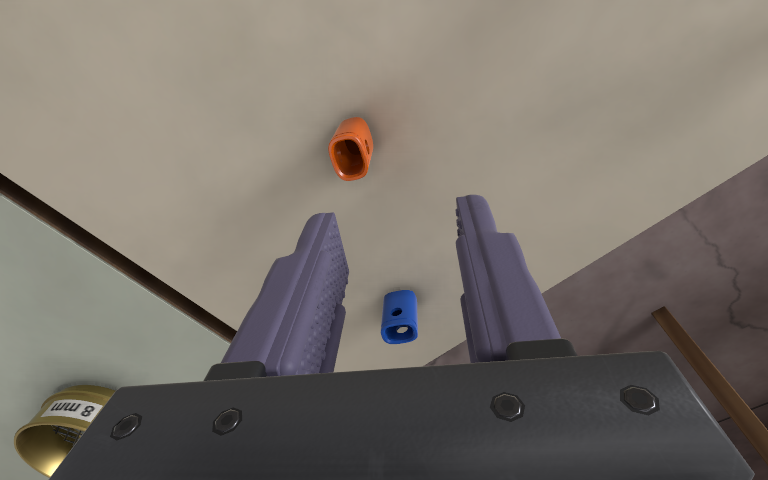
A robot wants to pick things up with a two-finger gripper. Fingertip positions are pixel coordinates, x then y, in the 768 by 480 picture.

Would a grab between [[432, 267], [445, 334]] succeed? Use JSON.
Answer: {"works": false, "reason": "slips"}

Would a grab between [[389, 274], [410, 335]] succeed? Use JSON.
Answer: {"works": true}

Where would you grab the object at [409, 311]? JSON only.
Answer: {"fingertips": [[365, 308], [436, 304]]}

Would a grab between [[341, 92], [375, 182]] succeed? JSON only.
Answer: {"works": true}

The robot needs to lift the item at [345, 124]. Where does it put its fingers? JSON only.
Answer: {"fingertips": [[320, 149], [390, 133]]}

